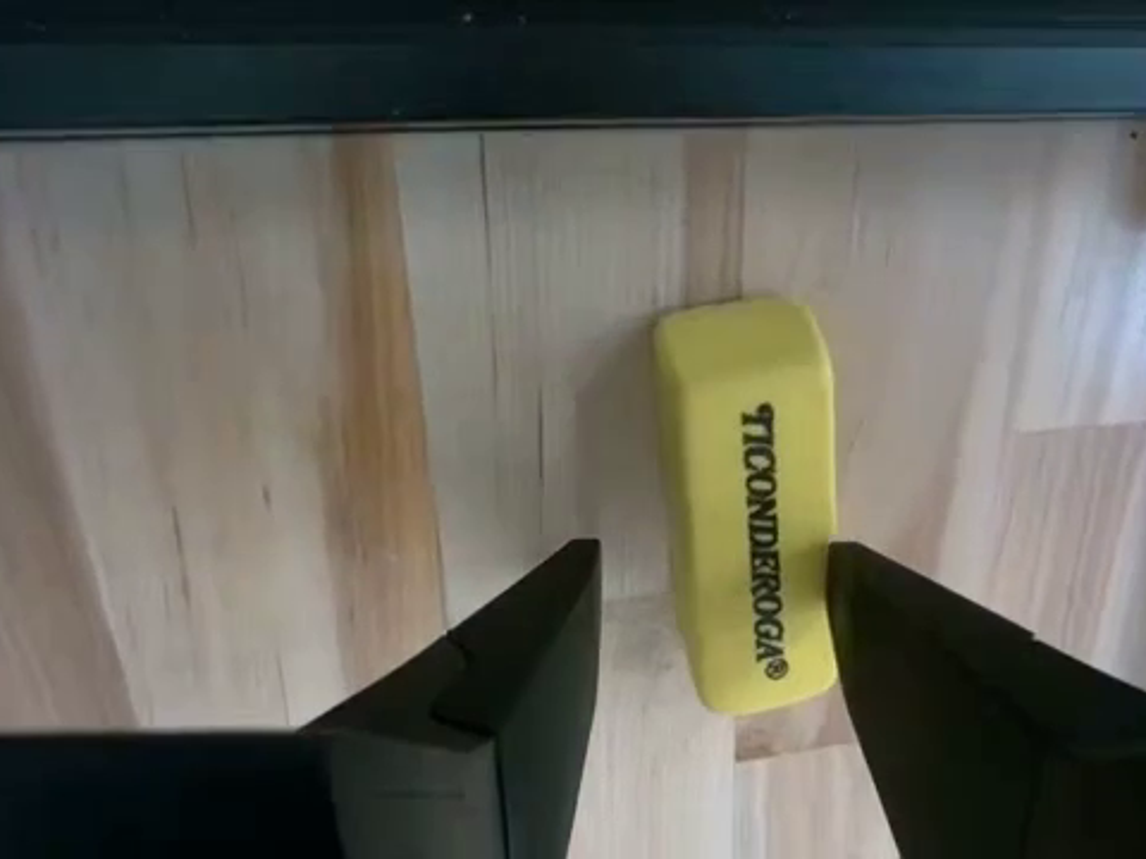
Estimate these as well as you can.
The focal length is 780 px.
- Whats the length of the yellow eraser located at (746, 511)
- About 6.0 cm.
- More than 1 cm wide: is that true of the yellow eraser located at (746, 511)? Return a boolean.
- True
